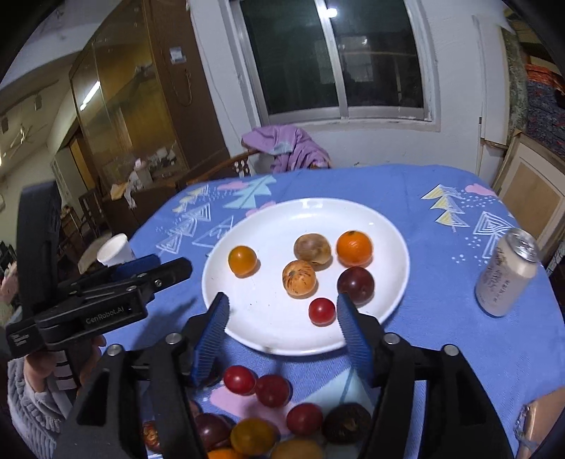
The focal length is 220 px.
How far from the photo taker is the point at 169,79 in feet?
2.638

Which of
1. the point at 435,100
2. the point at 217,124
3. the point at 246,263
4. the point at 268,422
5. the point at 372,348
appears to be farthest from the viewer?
the point at 217,124

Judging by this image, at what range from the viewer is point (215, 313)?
0.097m

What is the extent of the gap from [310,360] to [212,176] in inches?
41.78

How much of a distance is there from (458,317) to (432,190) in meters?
0.282

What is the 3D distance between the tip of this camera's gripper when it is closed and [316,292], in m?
0.129

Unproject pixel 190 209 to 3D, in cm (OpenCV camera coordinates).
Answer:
(-24.0, -8.1, 51.9)

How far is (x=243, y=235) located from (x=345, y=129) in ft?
3.598

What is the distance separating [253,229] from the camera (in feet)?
1.143

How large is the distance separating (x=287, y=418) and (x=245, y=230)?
10.73 inches

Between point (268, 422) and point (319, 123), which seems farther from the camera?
point (319, 123)

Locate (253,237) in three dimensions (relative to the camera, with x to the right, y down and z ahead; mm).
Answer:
(-49, -5, 343)

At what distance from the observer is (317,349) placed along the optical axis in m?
0.166

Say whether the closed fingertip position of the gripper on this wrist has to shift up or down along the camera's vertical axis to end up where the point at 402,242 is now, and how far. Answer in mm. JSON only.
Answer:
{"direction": "up", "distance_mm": 34}

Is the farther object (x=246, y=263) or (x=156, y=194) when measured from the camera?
(x=156, y=194)

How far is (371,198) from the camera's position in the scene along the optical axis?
1.248 feet

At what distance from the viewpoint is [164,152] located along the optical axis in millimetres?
1370

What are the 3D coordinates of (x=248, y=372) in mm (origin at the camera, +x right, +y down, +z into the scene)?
(-33, 122, 173)

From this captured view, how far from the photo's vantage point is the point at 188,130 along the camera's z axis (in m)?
1.046

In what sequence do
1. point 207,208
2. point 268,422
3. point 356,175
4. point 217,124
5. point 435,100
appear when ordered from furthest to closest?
1. point 217,124
2. point 435,100
3. point 207,208
4. point 356,175
5. point 268,422

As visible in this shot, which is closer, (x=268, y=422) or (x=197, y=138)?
(x=268, y=422)

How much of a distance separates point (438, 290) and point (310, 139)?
95.7 centimetres

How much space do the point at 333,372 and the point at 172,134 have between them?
4.171 feet

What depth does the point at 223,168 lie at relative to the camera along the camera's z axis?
109.1 cm

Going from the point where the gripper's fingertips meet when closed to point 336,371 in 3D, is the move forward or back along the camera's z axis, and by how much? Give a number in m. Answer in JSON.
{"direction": "forward", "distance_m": 0.050}

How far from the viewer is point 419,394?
0.439ft

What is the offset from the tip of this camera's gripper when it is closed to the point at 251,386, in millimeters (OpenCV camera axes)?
(-31, 97, 36)
